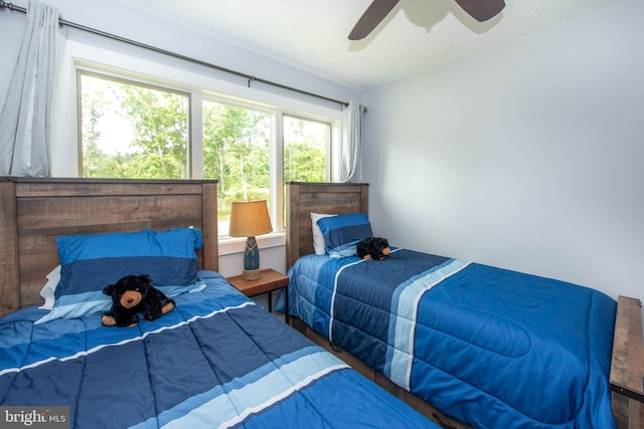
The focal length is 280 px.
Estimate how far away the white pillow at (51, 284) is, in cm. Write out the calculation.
Opposite edges: (58, 265), (48, 309)
Real size ≈ 23.8 cm
Apparent size = √((58 − 48)² + (309 − 265)²) = 45 px
Depth = focal length × real size / apparent size = 280 × 23.8 / 45 = 148.1 cm
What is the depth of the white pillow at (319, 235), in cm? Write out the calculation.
Opposite edges: (323, 213), (319, 255)
Real size ≈ 39.3 cm
Apparent size = √((323 − 319)² + (255 − 213)²) = 42 px
Depth = focal length × real size / apparent size = 280 × 39.3 / 42 = 262.0 cm
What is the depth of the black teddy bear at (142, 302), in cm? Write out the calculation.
Opposite edges: (101, 319), (174, 302)
Real size ≈ 34.9 cm
Apparent size = √((174 − 101)² + (319 − 302)²) = 75 px
Depth = focal length × real size / apparent size = 280 × 34.9 / 75 = 130.3 cm
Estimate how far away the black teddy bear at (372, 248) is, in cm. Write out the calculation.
Opposite edges: (355, 248), (389, 248)
Real size ≈ 29.0 cm
Apparent size = 389 − 355 = 34 px
Depth = focal length × real size / apparent size = 280 × 29.0 / 34 = 238.8 cm
